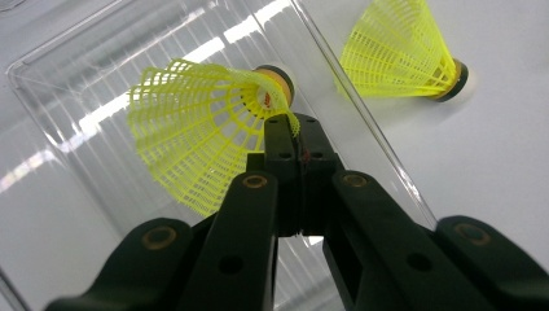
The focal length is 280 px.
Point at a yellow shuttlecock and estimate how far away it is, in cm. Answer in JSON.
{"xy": [396, 61], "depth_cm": 13.0}
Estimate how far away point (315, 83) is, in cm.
18.2
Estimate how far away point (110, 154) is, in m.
0.177
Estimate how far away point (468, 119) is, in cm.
18.8
